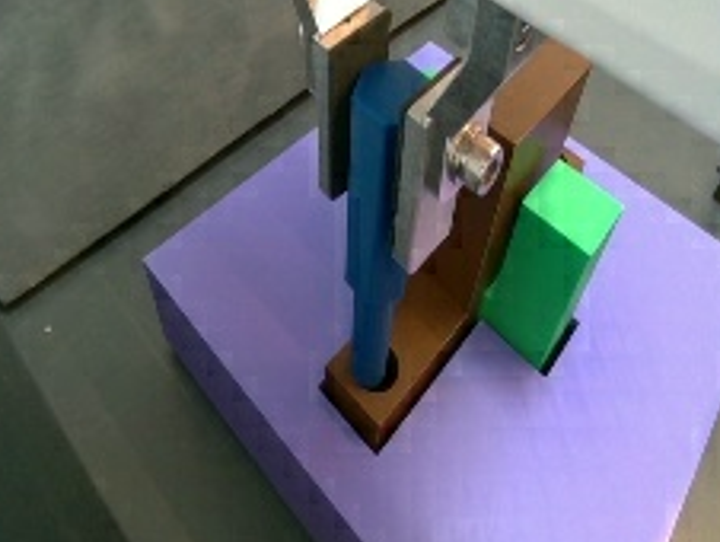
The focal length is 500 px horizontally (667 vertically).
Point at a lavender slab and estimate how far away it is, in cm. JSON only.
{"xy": [511, 537], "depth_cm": 18.6}
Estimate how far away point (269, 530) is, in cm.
23.5
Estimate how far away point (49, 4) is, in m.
0.293
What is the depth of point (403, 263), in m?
0.144
